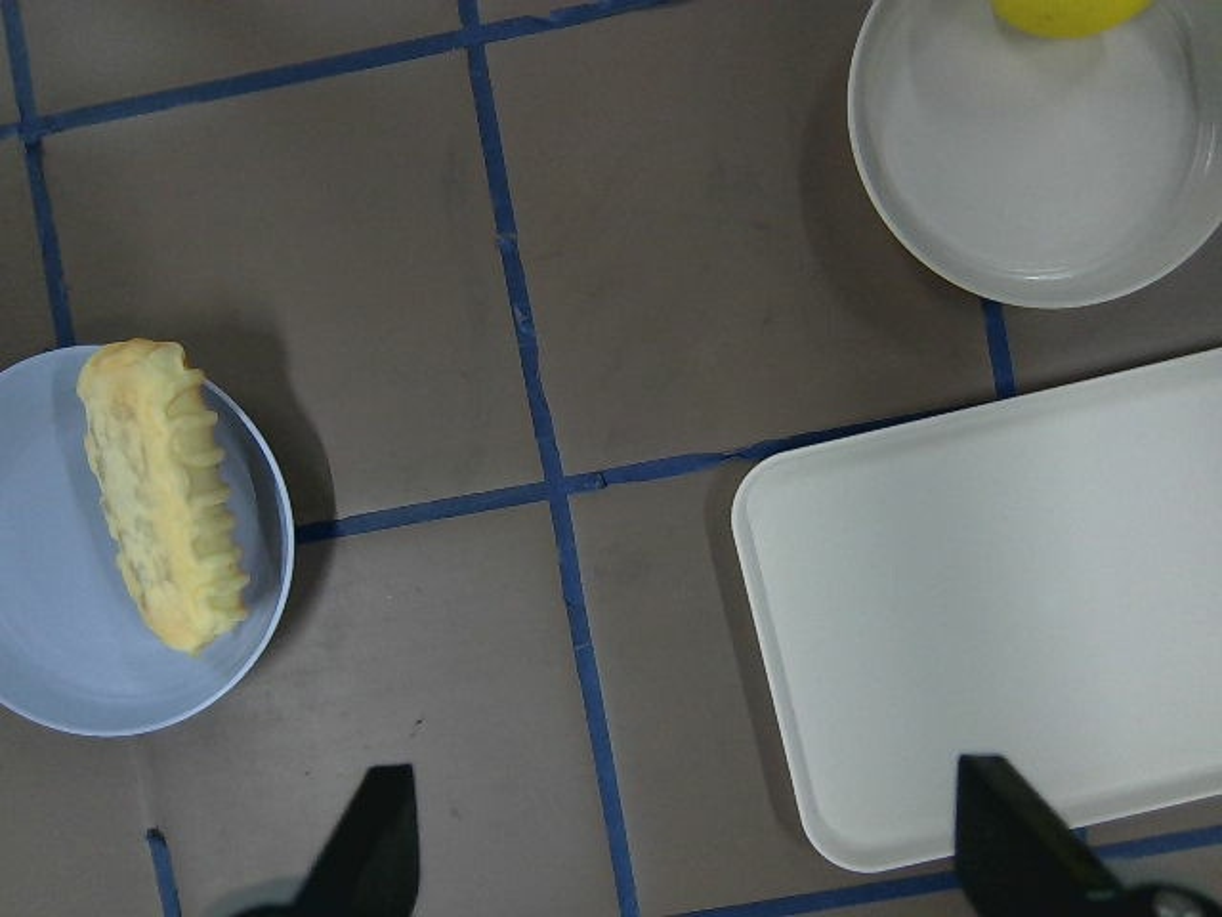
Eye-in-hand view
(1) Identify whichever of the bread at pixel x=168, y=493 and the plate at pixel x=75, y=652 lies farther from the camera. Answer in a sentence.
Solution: Of the bread at pixel x=168, y=493 and the plate at pixel x=75, y=652, the one sitting further away is the plate.
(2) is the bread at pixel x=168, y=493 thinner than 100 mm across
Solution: Yes.
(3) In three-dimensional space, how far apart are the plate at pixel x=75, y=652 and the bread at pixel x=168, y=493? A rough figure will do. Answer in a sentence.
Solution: The bread at pixel x=168, y=493 lies at a distance from the plate at pixel x=75, y=652 of about 5 in.
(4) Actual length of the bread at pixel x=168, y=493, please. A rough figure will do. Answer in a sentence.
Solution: The estimated length of the bread at pixel x=168, y=493 is 6 in.
